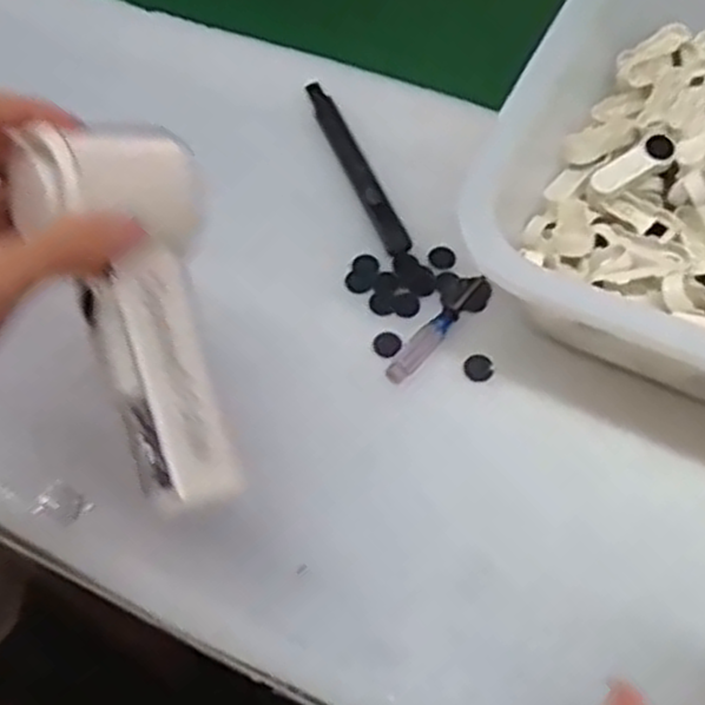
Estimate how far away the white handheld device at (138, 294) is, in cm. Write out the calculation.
Opposite edges: (104, 124), (161, 511)
Real size parallel to the image plane ≈ 14.9 cm
Size in pixels = √((161 − 104)² + (511 − 124)²) = 391 px
Focal length ≈ 880 px
Distance from the camera = focal length × real size / size in pixels = 880 × 14.9 / 391 = 33.5 cm
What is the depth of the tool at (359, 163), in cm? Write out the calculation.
Opposite edges: (311, 82), (403, 254)
Real size parallel to the image plane ≈ 11.4 cm
Size in pixels = √((403 − 311)² + (254 − 82)²) = 195 px
Distance from the camera = focal length × real size / size in pixels = 880 × 11.4 / 195 = 51.4 cm
